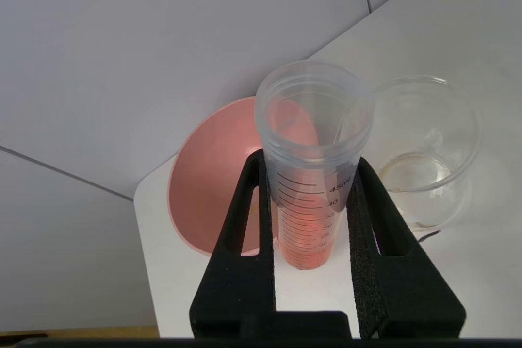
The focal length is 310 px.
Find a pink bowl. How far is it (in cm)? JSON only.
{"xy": [222, 140], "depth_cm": 32.2}
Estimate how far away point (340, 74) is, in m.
0.099
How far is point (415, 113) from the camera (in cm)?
30.2
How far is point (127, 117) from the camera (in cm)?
34.2
